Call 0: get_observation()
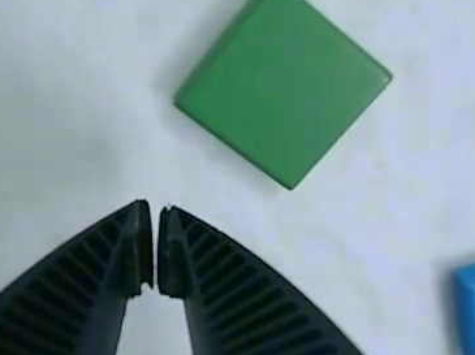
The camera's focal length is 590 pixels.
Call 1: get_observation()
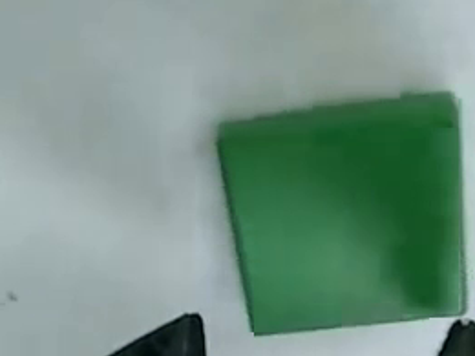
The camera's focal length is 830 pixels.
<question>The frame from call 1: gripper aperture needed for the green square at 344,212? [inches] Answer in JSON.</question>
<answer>{"value_in": 1.5}</answer>
